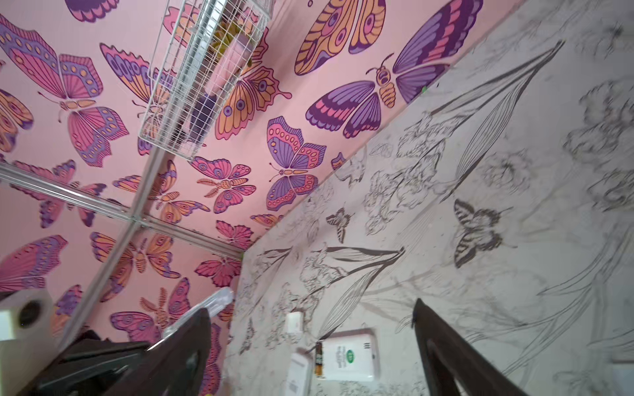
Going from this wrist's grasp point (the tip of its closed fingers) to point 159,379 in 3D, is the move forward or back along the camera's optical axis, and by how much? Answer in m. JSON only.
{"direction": "back", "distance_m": 0.029}

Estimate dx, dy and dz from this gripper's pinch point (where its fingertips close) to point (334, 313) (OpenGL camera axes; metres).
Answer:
(0.044, -0.161, -0.322)

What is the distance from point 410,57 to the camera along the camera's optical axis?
457 mm

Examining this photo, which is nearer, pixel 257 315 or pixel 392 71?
pixel 392 71

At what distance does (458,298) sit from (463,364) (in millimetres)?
260

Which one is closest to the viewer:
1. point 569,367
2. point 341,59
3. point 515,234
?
point 569,367

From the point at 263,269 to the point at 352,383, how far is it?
1.433ft

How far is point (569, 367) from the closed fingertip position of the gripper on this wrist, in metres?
0.259

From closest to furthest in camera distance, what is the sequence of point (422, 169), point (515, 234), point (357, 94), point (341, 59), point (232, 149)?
point (515, 234) < point (422, 169) < point (341, 59) < point (357, 94) < point (232, 149)

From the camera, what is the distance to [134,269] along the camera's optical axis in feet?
2.316

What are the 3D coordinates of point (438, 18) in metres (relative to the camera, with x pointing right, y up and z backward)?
(0.235, 0.303, -0.413)

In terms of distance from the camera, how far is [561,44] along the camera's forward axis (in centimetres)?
29.7

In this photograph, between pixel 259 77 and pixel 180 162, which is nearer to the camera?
pixel 259 77

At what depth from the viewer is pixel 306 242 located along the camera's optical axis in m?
0.582

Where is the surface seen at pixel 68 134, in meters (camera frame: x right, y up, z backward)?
(-0.618, 0.138, -0.567)

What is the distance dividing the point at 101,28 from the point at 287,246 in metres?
0.592

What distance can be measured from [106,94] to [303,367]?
680 millimetres

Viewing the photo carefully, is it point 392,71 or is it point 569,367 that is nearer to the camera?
point 569,367

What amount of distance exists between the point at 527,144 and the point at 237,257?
0.930 metres

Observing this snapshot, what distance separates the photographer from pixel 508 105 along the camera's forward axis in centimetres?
31.9

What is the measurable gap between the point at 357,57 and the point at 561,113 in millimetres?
328

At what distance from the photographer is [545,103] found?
0.284m

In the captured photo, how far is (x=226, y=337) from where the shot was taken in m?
0.773

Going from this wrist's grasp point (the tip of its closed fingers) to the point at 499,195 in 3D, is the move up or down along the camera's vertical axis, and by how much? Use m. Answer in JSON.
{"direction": "up", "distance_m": 0.048}

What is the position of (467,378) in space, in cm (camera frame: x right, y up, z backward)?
(4.5, -5.0, -6.4)

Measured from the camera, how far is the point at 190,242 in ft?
2.806

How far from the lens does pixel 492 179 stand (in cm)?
29.8
